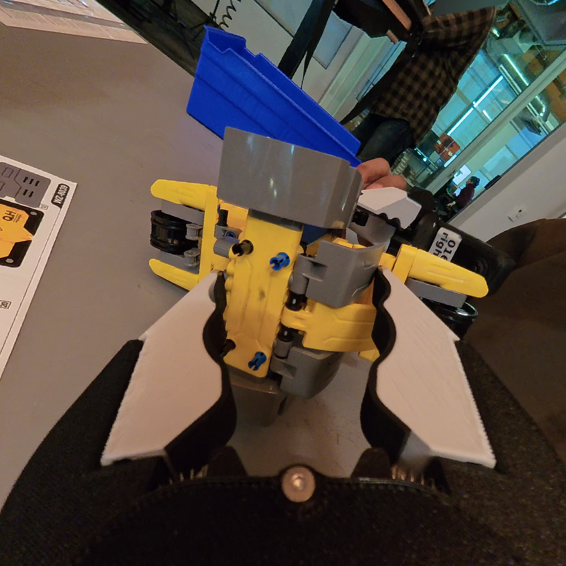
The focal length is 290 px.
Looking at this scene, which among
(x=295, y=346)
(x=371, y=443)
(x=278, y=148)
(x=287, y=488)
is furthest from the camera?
(x=295, y=346)

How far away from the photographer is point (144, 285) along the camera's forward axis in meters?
0.205

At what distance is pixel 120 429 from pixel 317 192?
84mm

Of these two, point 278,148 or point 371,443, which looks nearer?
point 371,443

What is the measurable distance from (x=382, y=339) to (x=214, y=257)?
0.355ft

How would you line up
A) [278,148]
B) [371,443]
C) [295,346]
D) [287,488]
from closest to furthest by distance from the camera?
[287,488], [371,443], [278,148], [295,346]

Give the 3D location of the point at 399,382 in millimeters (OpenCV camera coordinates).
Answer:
(31, 26, 73)

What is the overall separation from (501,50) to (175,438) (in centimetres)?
638.8

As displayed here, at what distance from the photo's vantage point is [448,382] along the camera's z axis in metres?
0.072

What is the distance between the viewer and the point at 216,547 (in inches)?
1.69

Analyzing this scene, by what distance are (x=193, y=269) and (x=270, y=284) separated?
93mm

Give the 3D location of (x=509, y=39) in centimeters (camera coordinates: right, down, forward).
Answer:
(330.6, -351.3, 420.1)

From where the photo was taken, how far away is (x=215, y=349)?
9.4 centimetres

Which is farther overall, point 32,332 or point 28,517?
point 32,332

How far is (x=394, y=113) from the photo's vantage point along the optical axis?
1673mm

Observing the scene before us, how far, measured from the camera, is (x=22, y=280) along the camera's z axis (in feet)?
0.540

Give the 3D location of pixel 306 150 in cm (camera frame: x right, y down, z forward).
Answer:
(0.8, -4.1, 9.3)

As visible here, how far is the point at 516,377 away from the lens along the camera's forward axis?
258 millimetres

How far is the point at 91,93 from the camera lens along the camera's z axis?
0.331 metres

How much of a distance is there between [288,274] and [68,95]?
326 mm

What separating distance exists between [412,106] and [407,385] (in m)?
1.991

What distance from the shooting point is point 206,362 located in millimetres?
82

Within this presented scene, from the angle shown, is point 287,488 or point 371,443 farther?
point 371,443
